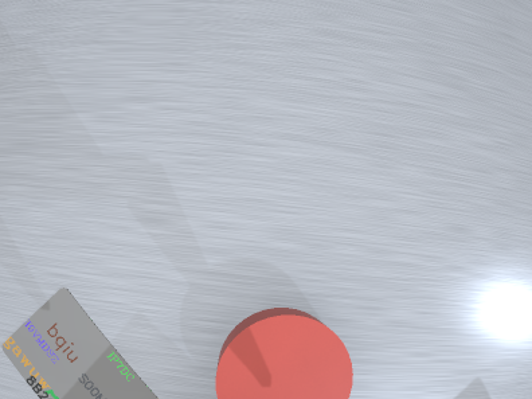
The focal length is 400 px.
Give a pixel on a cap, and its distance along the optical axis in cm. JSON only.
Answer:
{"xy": [283, 375], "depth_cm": 15.4}

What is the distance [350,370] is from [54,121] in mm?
188

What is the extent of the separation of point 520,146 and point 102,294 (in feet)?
0.809

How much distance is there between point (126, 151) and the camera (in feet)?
0.608

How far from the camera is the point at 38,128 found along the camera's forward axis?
0.183 m

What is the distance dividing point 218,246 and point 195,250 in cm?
1.1

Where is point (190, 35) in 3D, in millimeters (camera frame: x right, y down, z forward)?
(-38, -88, 196)

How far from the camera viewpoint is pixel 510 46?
215 mm

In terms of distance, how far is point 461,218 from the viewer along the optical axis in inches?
7.68

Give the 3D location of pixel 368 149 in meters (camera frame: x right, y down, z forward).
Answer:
(0.052, -0.025, 0.195)

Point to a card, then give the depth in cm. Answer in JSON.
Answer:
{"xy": [85, 379], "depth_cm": 16.7}

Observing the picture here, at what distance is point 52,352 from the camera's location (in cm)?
16.7

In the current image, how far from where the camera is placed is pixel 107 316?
0.569ft

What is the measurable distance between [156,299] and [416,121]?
0.528 ft

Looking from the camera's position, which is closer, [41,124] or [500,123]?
[41,124]

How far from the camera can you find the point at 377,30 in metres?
0.206

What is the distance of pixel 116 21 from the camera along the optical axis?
0.195m
